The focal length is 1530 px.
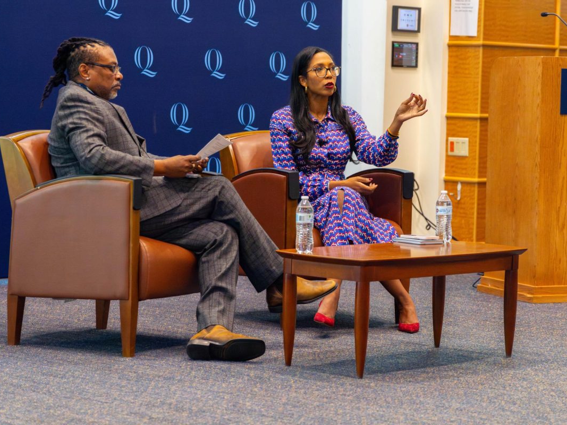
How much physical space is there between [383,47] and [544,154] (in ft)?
8.42

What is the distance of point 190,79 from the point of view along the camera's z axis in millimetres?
9072

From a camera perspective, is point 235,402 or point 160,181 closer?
point 235,402

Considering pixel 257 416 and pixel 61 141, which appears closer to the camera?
pixel 257 416

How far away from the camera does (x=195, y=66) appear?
909 centimetres

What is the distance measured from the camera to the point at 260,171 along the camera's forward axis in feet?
22.0

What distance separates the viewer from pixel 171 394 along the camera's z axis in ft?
14.6

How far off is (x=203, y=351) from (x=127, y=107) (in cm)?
375

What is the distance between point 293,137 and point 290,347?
6.71ft

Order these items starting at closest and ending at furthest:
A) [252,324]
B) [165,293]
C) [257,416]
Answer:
[257,416]
[165,293]
[252,324]

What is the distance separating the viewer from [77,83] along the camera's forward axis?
591 centimetres

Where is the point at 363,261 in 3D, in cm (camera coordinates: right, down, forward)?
(25, 15, 470)

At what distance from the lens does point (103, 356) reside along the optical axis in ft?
17.7

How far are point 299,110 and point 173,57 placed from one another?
2.00 m

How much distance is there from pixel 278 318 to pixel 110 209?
1646mm

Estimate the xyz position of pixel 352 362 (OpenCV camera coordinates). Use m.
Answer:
(0.24, 0.52, 5.26)

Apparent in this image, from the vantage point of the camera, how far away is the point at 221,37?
9.20 metres

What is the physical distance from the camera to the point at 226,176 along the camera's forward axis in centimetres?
758

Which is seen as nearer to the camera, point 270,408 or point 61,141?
point 270,408

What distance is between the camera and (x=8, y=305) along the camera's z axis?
5661 mm

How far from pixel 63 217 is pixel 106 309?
0.87 meters

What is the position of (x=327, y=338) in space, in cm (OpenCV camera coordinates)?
(17, 50, 603)

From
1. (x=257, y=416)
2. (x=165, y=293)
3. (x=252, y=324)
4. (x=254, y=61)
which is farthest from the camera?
(x=254, y=61)
